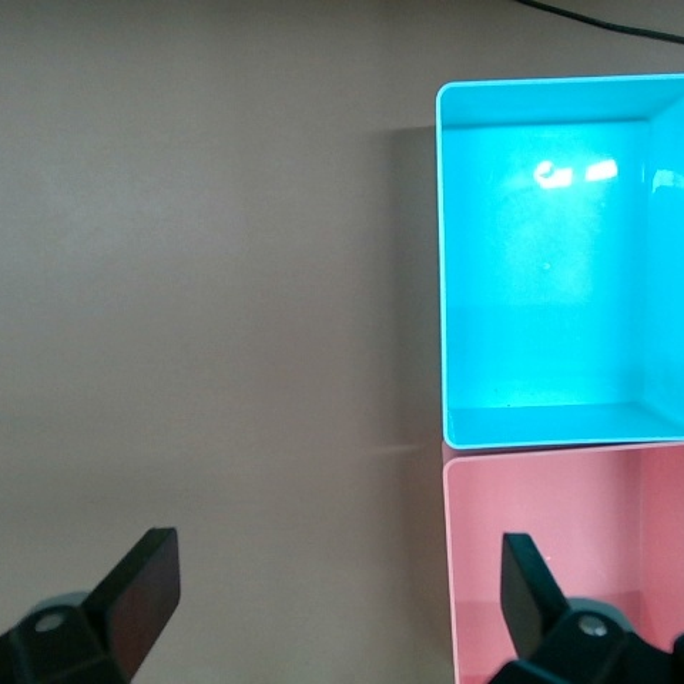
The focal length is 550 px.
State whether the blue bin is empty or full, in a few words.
It looks empty.
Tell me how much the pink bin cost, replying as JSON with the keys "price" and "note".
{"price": null, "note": "The photo doesn't show what the pink bin cost."}
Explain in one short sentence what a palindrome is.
A palindrome is a word or phrase that reads the same forwards and backwards.
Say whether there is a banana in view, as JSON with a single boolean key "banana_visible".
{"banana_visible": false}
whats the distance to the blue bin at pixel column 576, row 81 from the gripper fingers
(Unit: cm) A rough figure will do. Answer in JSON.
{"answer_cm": 45}
